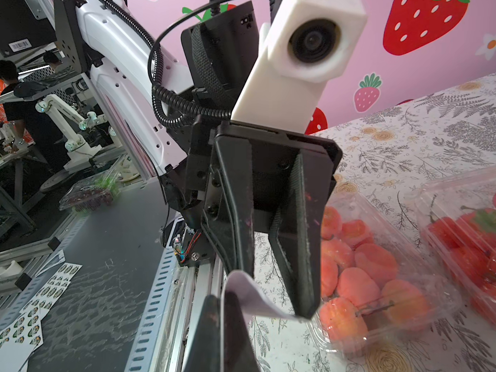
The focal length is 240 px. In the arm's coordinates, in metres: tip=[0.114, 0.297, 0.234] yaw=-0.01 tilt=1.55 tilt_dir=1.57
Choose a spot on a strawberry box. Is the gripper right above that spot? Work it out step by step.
Strawberry box: at (492, 215)
Going straight down, the gripper lands: below the picture
Error right in the picture: about 0.246 m
Error up in the picture: about 0.143 m
Picture right, in the arm's axes = (cos(yaw), sin(yaw)) = (cos(-0.01), sin(-0.01)) = (1.000, -0.010)
Picture up, in the arm's axes = (-sin(yaw), cos(yaw)) = (0.010, 1.000)
Move = error right * picture right + error up * picture up = 0.246 * (1.000, -0.010) + 0.143 * (0.010, 1.000) = (0.247, 0.141) m
New position = tip + move = (0.114, 0.297) + (0.247, 0.141) = (0.361, 0.438) m
Distance to move = sqrt(0.247^2 + 0.141^2) = 0.284 m
Lined up (within 0.02 m)? 0.284 >= 0.02, so no
